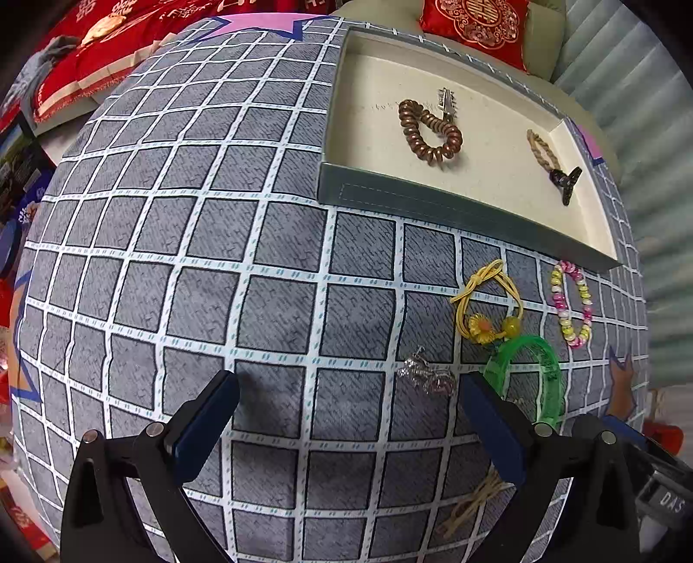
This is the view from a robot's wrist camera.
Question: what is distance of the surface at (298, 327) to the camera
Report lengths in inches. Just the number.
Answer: 4.9

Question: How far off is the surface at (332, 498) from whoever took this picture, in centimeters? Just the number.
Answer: 10.9

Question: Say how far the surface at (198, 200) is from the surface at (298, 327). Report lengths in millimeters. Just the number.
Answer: 94

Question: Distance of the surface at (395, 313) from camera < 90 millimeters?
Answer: No

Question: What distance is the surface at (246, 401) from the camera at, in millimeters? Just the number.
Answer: 113

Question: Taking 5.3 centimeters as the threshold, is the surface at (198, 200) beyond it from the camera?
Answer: Yes

